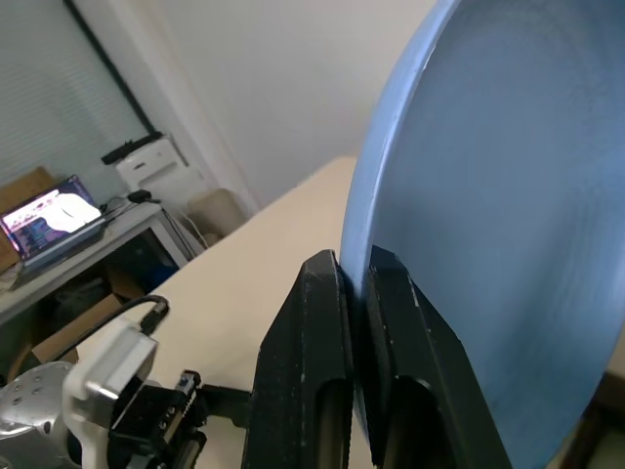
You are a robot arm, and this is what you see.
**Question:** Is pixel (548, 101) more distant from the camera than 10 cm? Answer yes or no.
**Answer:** yes

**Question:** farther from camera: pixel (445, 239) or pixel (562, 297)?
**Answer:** pixel (562, 297)

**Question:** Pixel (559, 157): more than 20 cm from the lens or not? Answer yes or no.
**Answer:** no

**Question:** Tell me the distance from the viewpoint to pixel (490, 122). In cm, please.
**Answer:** approx. 12.7 cm

